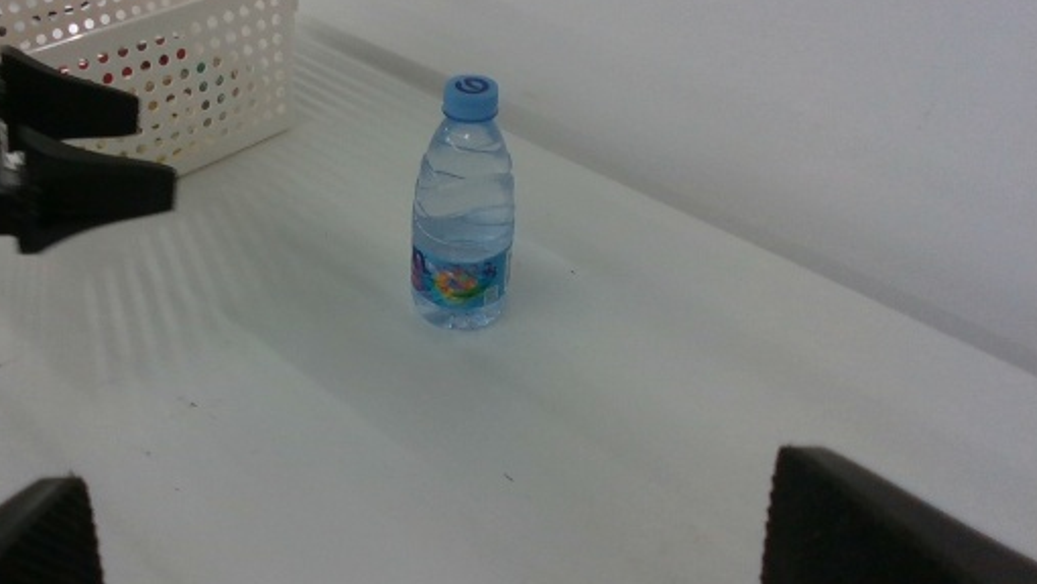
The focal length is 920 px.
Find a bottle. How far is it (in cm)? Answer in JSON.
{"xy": [460, 214], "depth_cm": 55.3}
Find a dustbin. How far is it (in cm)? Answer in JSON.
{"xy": [190, 51], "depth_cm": 70.2}
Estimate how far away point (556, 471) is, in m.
0.518
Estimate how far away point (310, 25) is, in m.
1.013
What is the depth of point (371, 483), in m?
0.510
